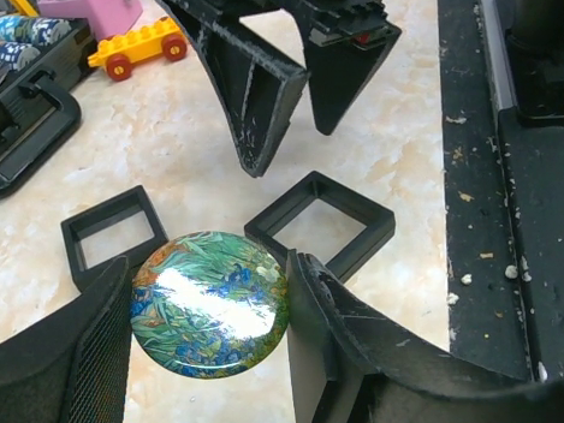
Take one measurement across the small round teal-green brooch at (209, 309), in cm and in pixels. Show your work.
True span ≈ 3.8 cm
Opposite edges: (209, 232), (209, 377)
Span in pixels = 377 - 232 = 145 px
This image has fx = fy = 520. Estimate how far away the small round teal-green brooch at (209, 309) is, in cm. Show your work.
Depth = focal length × true span / span in pixels = 520 × 3.8 / 145 = 13.6 cm
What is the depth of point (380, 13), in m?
0.315
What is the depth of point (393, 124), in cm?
40.5
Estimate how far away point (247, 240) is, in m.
0.145
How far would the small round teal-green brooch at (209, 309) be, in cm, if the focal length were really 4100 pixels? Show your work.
Depth = focal length × true span / span in pixels = 4100 × 3.8 / 145 = 107.4 cm
